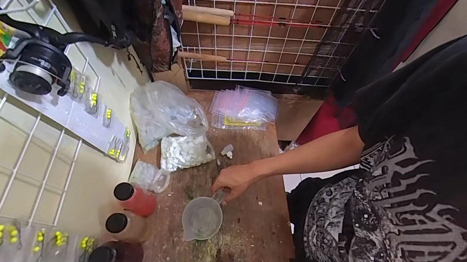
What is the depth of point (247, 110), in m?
0.85
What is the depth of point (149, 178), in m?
0.68
